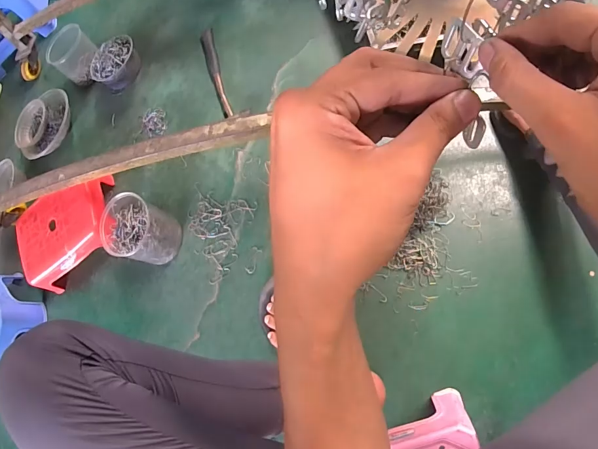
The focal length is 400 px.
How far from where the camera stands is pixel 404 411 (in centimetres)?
62.1

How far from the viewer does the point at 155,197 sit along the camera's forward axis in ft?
2.502

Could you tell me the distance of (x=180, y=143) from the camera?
1.975ft

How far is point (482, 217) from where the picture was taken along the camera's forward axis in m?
0.664

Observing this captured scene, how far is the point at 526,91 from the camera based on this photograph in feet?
0.440

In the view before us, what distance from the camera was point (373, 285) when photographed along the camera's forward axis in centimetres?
66.1

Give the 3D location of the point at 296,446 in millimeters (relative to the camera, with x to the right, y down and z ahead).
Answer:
(-10, 152, 251)

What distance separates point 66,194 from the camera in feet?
2.241

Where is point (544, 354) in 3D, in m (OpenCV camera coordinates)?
(0.431, 0.237, 0.601)

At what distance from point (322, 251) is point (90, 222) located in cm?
64.6

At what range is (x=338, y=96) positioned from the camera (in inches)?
6.73

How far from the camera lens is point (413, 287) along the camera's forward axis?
0.653m

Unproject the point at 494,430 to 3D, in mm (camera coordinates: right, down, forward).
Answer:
(327, 370, 585)
